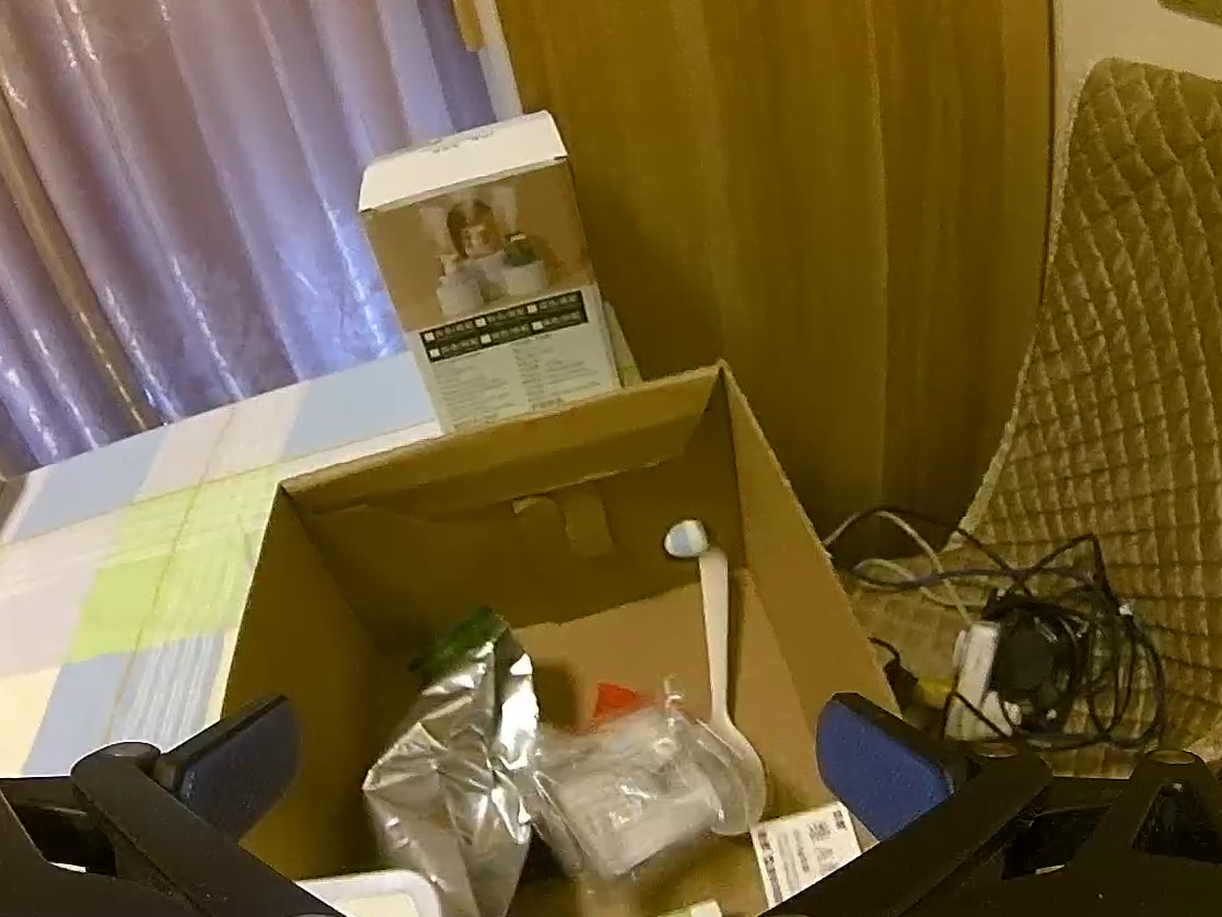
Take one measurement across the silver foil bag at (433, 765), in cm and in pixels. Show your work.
Physical size ~ 5.9 cm
Edges: (374, 763), (513, 769)
Apparent size = sqrt((513 - 374)**2 + (769 - 763)**2) = 139 px
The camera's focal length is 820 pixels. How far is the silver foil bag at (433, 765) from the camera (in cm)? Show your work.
Depth = focal length * physical size / apparent size = 820 * 5.9 / 139 = 34.8 cm
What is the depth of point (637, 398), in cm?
35.3
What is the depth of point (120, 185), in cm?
131.3
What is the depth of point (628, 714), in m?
0.358
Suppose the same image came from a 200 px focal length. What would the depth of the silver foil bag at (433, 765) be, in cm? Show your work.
Depth = focal length * physical size / apparent size = 200 * 5.9 / 139 = 8.5 cm
